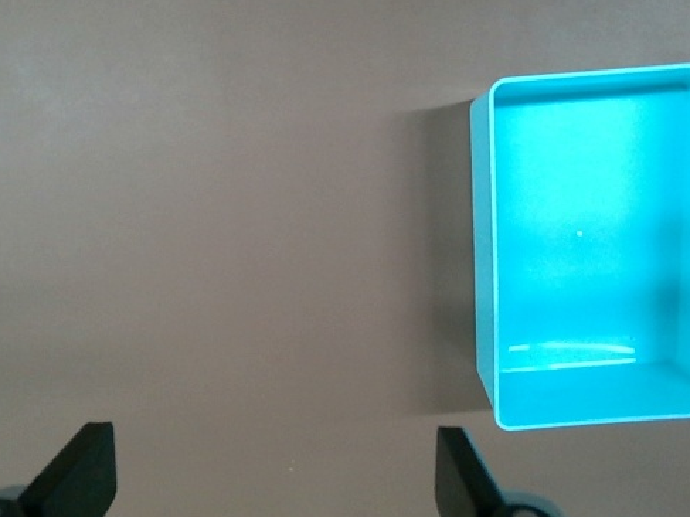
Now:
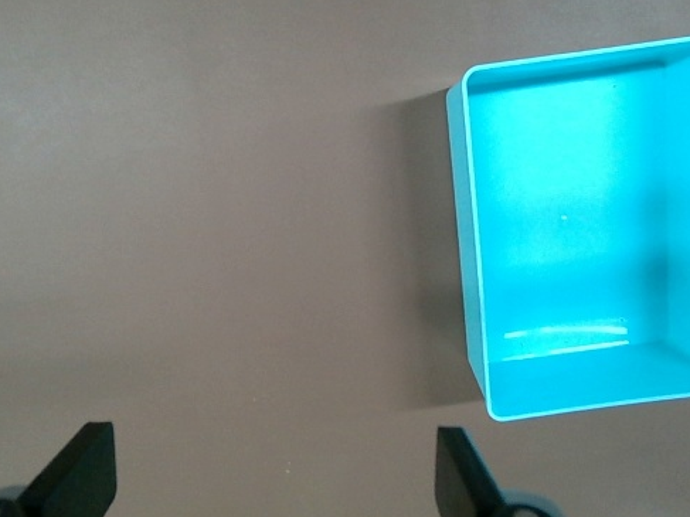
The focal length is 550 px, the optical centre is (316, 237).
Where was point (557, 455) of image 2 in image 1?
[560, 469]
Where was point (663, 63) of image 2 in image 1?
[686, 86]
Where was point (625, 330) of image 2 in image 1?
[634, 349]
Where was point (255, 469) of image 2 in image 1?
[259, 466]
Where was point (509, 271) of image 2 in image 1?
[522, 283]
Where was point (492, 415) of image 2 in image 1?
[499, 424]
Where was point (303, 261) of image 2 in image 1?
[320, 262]
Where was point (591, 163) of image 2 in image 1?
[610, 181]
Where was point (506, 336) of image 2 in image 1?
[517, 348]
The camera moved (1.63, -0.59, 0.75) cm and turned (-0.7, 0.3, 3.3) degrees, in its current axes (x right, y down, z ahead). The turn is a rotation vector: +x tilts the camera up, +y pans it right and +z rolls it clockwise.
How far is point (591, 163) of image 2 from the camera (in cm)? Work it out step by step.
Same point in image 1: (610, 181)
Lens distortion: small
Corrected for the turn = (610, 181) rotated by (0.7, -0.3, -3.3) degrees = (603, 158)
Disparity in x = 603 - 591 = 12 px
Pixels from centre = 603 - 316 = 287 px
Depth = (focal length · move right - pixels from centre · move ahead) / disparity = (550 · 1.63 - 287 · 0.75) / 12 = (896.5 - 215.25) / 12 = 681.25 / 12 = 56.8 cm
